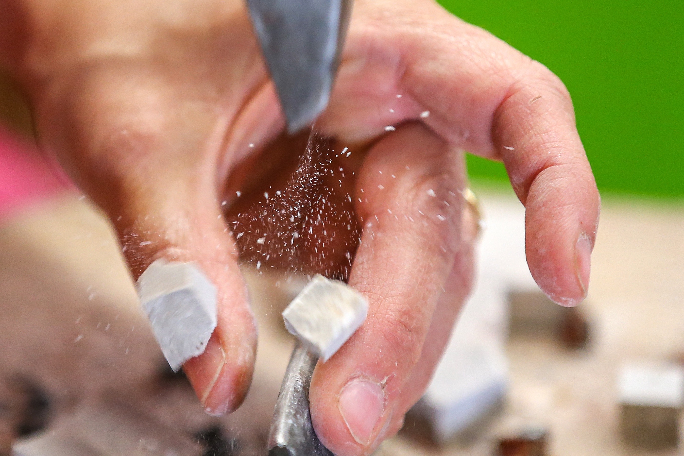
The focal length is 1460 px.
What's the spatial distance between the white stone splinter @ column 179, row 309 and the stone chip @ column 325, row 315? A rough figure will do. 28mm
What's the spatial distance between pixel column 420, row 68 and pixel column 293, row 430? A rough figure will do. 90mm
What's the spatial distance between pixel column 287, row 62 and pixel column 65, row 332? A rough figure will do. 171mm
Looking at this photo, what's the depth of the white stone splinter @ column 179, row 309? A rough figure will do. 282mm
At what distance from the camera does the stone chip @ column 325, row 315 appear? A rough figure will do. 283mm
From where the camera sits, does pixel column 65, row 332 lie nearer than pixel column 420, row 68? no
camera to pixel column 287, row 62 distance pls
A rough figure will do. 275mm
